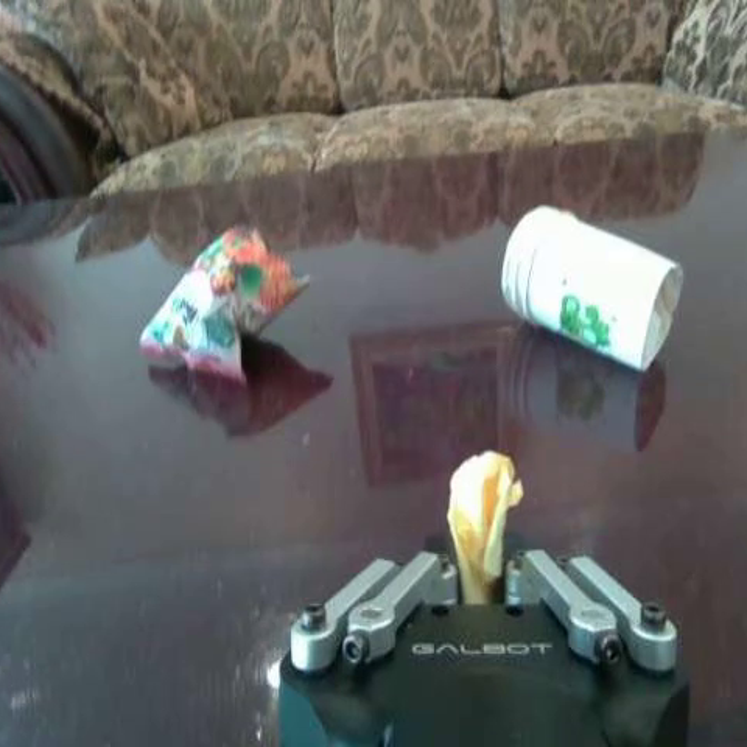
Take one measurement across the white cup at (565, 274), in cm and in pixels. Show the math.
True span ≈ 12.2 cm
Edge pixels: (508, 248), (671, 323)
Apparent span = √((671 − 508)² + (323 − 248)²) = 179 px
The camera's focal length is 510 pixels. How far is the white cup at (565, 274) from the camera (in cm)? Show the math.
Distance from the camera = focal length × true span / apparent span = 510 × 12.2 / 179 = 34.8 cm
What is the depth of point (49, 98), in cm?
115.1
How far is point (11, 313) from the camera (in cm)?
50.5
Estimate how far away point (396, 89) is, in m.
1.646
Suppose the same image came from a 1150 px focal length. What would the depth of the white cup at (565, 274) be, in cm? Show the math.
Distance from the camera = focal length × true span / apparent span = 1150 × 12.2 / 179 = 78.4 cm
